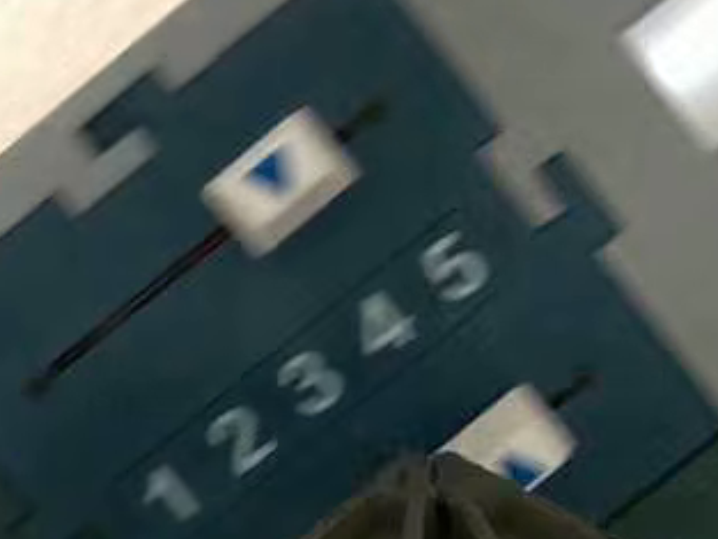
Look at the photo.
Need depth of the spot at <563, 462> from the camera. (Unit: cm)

Estimated at 16.2 cm.

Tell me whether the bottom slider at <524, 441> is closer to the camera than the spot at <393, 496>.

No.

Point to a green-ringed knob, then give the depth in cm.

I don't see any green-ringed knob in this image.

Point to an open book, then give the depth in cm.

I don't see any open book in this image.

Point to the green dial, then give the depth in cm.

I can't answer that: there isn't a green dial in the photo.

